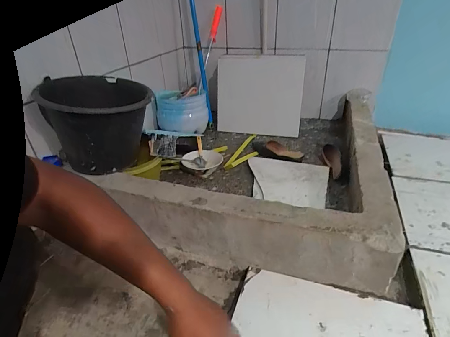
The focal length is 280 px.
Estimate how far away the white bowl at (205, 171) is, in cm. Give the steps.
Opposite edges: (181, 162), (222, 162)
True span ≈ 15.8 cm
Apparent span = 222 - 181 = 41 px
Distance from the camera = focal length × true span / apparent span = 280 × 15.8 / 41 = 107.9 cm
